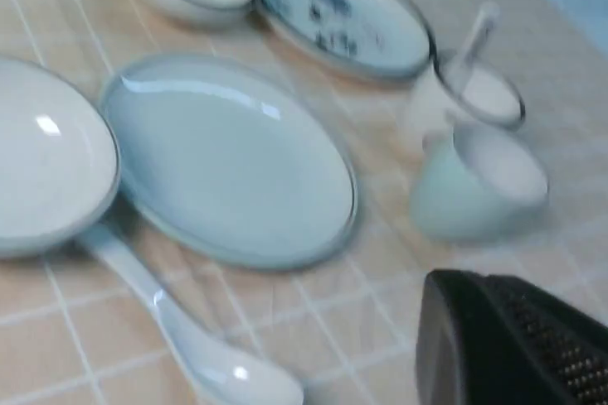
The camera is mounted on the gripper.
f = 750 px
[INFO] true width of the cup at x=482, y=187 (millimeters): 91
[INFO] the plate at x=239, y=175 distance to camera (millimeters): 476
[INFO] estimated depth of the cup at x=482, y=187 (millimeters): 464
